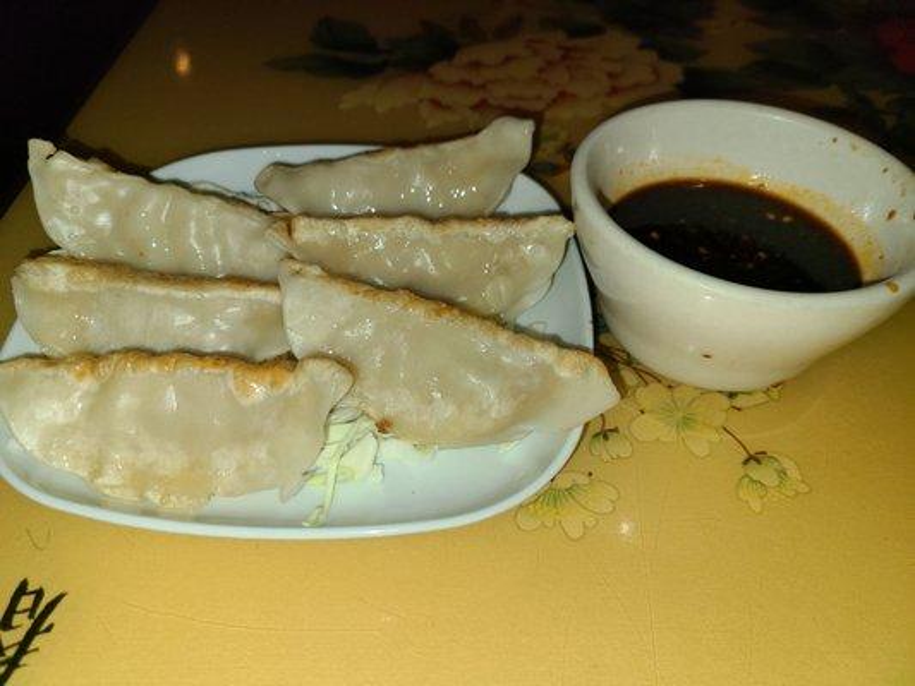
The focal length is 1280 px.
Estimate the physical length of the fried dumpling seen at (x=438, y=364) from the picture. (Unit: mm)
83 mm
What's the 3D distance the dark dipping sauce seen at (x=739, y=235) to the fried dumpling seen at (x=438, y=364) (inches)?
3.5 in
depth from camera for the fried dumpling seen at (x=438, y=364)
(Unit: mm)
320 mm
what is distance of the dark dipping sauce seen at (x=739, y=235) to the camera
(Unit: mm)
341 mm
